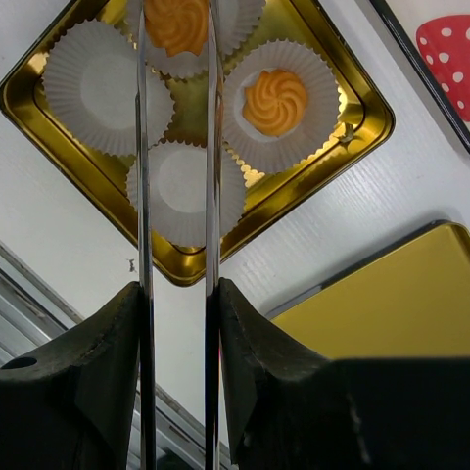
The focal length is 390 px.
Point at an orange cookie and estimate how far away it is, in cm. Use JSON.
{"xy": [276, 100], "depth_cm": 24.5}
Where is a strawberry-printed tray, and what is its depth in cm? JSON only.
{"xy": [452, 39], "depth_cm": 23.7}
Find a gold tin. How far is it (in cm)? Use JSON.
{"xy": [296, 20], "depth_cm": 23.9}
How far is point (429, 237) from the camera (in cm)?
28.9
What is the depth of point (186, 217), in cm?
27.9
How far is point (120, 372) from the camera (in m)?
0.092
